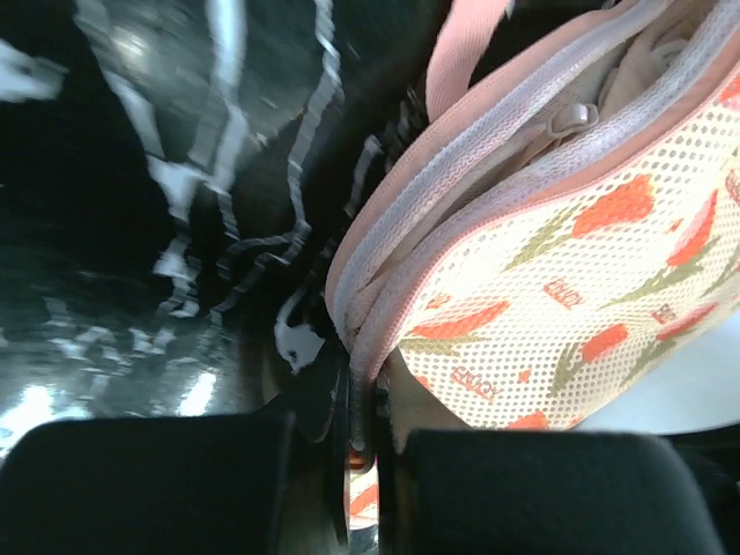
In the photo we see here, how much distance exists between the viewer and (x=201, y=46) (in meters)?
0.09

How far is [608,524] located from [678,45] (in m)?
0.13

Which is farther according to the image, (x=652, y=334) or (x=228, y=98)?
(x=652, y=334)

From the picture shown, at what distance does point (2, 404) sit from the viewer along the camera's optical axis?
9.7 cm

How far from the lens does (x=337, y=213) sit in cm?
12.6

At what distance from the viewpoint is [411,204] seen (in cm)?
10.3

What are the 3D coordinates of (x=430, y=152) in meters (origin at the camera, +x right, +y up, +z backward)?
(0.014, 0.030, -0.104)

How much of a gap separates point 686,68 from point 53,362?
0.16 metres

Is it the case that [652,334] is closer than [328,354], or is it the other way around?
[328,354]

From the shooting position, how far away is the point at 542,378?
0.552 feet

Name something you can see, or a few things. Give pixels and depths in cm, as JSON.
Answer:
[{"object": "pink loop strap", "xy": [463, 52], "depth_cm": 11.8}]

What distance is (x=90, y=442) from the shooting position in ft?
0.11

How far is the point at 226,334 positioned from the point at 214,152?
0.170 feet

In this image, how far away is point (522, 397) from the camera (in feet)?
0.55

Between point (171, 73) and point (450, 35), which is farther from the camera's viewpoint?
point (450, 35)

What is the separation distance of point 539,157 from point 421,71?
0.04 meters

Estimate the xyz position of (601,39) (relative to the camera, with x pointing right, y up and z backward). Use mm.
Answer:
(56, 59, -108)

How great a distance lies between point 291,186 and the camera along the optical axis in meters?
0.11
